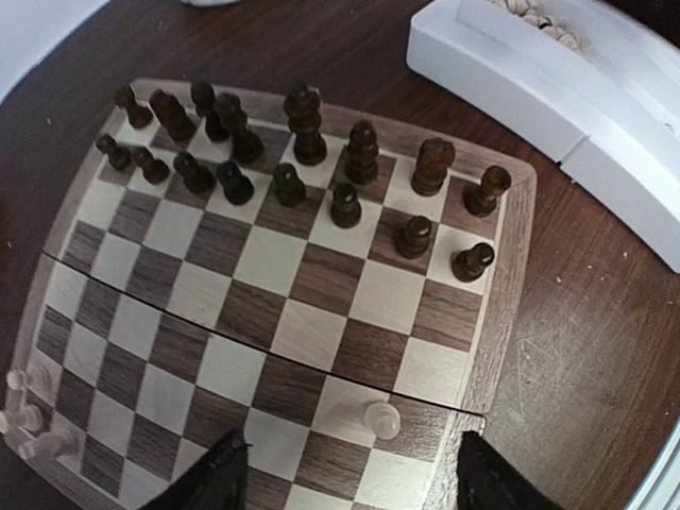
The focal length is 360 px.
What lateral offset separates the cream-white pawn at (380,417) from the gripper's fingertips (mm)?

Probably 13 mm to the right.

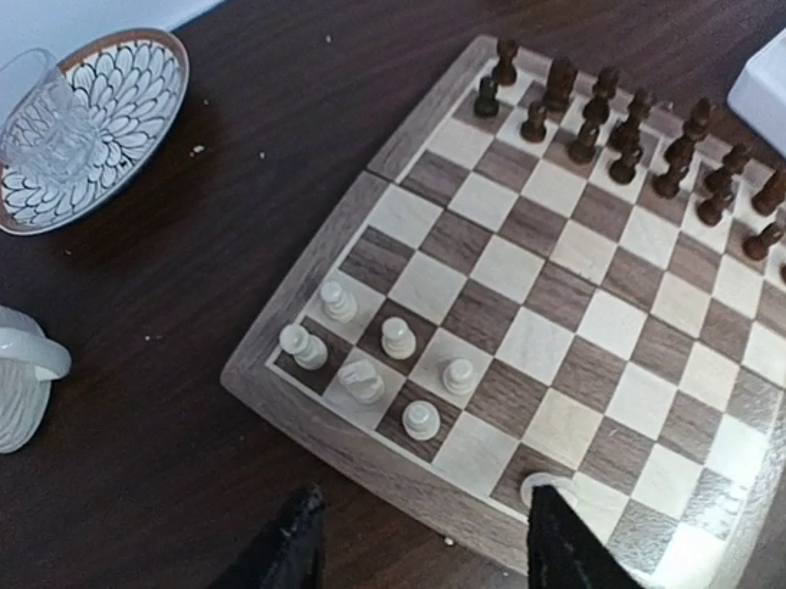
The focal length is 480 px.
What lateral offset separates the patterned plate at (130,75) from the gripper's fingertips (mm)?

Probably 262 mm to the left.

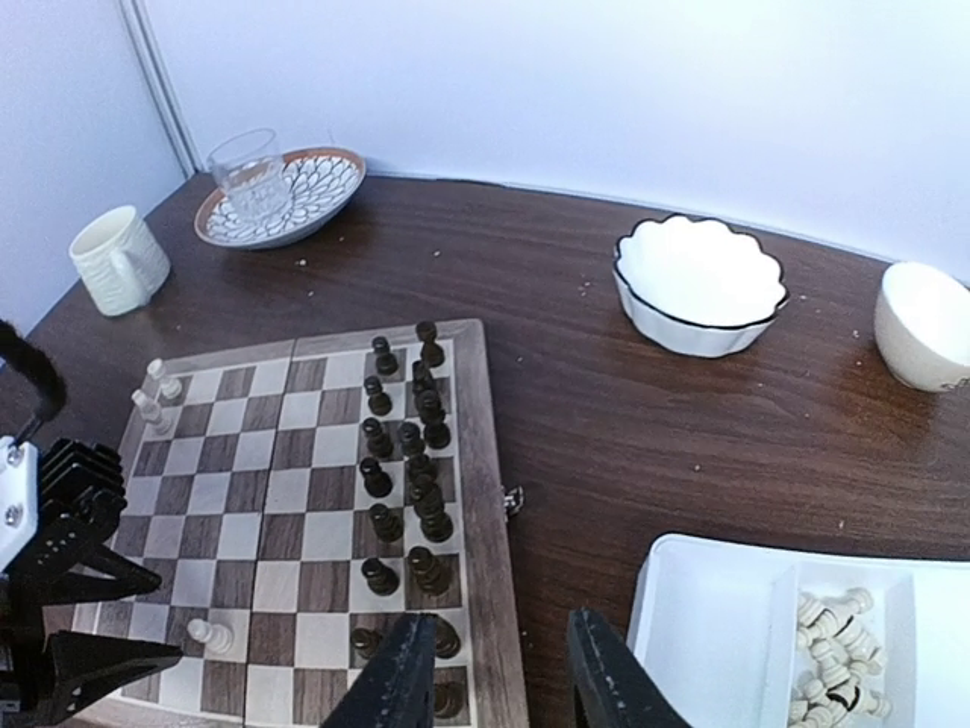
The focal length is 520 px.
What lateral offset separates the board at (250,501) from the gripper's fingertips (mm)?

Probably 151 mm to the left.

